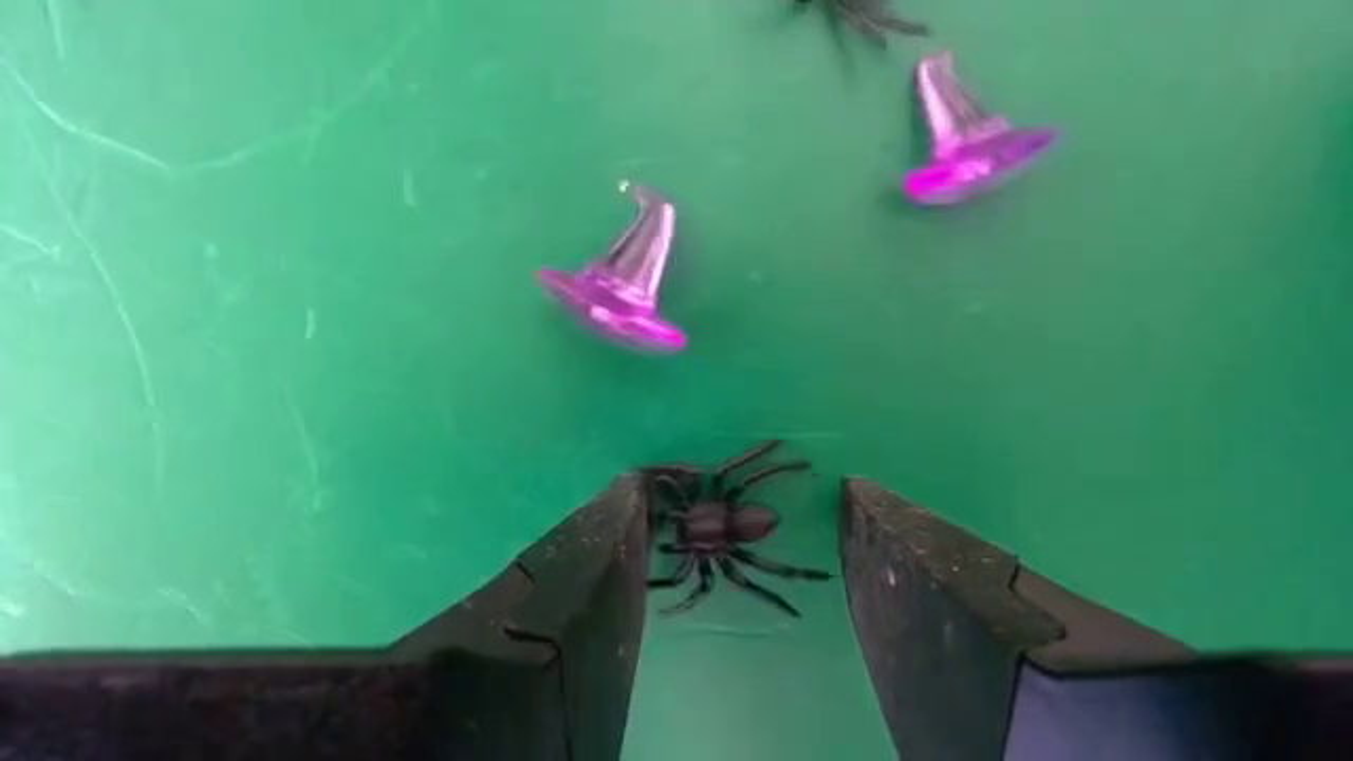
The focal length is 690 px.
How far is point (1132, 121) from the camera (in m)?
0.103
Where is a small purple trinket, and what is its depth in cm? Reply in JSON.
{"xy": [984, 151], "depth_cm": 10.0}
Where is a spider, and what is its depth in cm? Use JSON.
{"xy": [721, 521], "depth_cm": 10.5}
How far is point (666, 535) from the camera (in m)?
0.105
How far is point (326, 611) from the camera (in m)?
0.104
